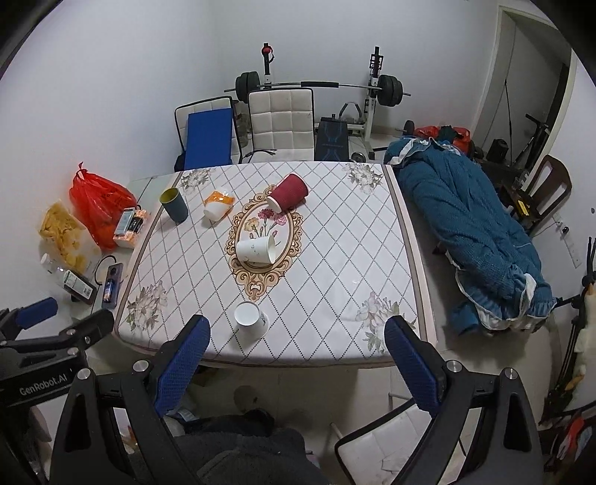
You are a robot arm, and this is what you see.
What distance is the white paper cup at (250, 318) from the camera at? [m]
0.446
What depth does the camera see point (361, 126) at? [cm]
220.6
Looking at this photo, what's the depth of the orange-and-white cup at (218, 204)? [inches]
26.2
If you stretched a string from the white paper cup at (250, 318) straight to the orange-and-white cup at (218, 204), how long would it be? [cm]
38.6
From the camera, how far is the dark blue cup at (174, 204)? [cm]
64.3
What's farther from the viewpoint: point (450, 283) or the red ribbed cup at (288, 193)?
point (450, 283)
